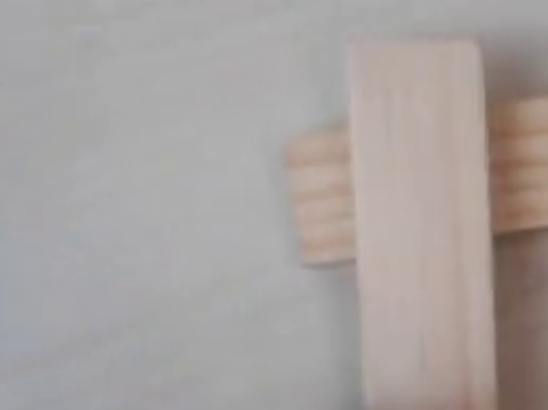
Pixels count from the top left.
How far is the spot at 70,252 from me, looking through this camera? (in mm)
150

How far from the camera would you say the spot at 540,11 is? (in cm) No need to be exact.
15

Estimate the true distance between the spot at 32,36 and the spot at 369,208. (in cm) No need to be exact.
6

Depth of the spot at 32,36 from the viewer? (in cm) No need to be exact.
16

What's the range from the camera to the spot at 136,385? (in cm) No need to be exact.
15

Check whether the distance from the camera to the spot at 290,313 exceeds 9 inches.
no

